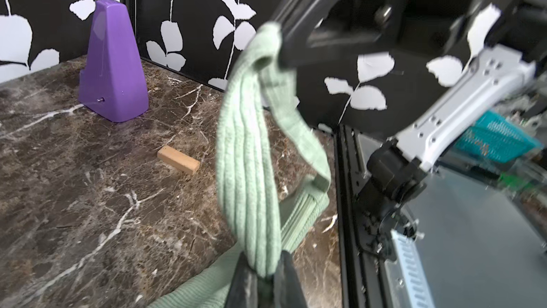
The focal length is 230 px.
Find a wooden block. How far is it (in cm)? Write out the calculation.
Location: (169, 155)
Edge pixels: (159, 150), (197, 169)
Span in the image = √((197 - 159)² + (169 - 150)²) = 42 px
True span ≈ 7.9 cm
Depth = focal length · true span / span in the image = 230 · 7.9 / 42 = 43.3 cm
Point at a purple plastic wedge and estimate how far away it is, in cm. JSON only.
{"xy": [113, 84], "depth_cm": 43.5}
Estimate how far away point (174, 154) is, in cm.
43.3
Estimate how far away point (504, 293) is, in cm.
43.2
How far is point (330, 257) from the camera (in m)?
0.384
